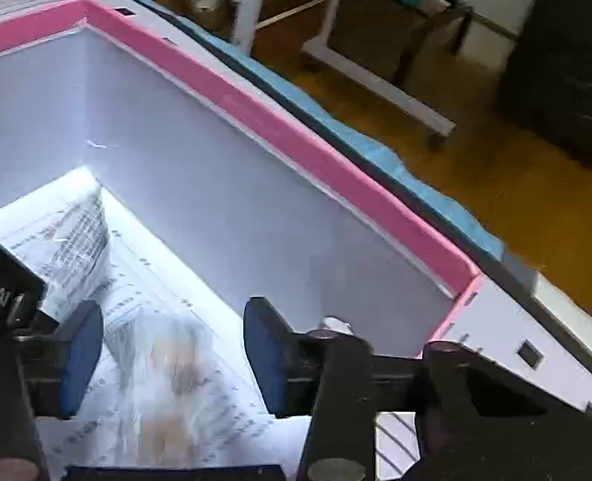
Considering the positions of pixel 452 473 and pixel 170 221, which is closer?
pixel 452 473

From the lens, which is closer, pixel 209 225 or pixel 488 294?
pixel 209 225

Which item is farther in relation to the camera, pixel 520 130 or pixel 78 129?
pixel 520 130

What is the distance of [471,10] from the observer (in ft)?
4.30

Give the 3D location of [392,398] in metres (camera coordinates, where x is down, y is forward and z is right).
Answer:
(0.028, 0.094, 0.018)

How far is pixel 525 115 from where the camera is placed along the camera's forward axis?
50.41 inches

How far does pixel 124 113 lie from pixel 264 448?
0.16 meters

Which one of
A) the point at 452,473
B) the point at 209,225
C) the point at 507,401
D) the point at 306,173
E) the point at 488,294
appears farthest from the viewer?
the point at 488,294

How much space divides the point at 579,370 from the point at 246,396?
0.649 feet

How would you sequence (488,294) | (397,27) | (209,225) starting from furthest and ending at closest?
(397,27) → (488,294) → (209,225)

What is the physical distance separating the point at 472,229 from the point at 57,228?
0.826 feet

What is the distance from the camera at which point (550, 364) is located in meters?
0.29

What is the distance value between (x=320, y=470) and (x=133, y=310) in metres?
0.20

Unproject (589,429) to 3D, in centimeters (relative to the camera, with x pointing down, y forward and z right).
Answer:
(2.7, 6.9, 4.4)

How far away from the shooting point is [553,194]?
1.16m

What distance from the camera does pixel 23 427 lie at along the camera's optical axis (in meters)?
0.06

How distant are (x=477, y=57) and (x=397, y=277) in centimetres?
142.9

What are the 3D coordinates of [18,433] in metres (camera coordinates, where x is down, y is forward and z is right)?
(0.026, 0.062, -0.034)

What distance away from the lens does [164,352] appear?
209mm

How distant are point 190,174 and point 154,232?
2.09 inches

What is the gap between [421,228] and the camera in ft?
0.55

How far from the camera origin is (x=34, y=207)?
26.3 centimetres

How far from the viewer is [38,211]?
0.26 meters
